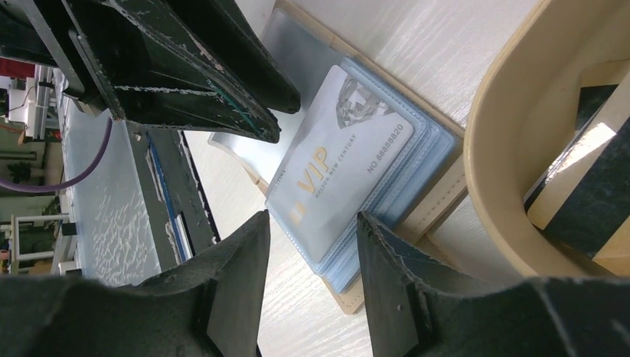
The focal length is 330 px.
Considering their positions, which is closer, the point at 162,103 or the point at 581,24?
the point at 581,24

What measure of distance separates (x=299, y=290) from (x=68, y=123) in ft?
2.793

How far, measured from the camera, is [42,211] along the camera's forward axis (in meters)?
4.223

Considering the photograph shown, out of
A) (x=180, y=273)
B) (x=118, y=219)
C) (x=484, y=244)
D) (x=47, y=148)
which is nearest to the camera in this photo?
(x=180, y=273)

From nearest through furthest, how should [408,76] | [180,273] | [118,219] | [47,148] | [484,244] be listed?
[180,273] → [484,244] → [408,76] → [118,219] → [47,148]

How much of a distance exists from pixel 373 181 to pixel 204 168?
0.607ft

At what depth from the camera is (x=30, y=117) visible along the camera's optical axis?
114.0cm

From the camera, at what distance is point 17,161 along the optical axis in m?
4.702

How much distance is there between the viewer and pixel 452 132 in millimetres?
123

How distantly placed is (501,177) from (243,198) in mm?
181

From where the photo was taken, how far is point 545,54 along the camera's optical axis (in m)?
0.085

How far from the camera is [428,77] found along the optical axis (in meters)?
0.138

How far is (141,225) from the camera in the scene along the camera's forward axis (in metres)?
0.387

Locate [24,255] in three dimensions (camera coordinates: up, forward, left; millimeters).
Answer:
(-901, 3841, 3401)

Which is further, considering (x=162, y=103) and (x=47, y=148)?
(x=47, y=148)

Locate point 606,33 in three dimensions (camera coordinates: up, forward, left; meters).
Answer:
(0.040, 0.091, -0.081)

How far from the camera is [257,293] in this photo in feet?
0.377

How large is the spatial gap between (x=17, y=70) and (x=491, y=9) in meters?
1.454

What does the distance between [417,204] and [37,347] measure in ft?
0.406

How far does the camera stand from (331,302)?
17.6cm

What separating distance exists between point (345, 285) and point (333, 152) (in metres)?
0.064

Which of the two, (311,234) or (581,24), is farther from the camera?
(311,234)

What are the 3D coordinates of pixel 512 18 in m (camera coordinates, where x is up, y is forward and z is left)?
(0.056, 0.115, -0.069)
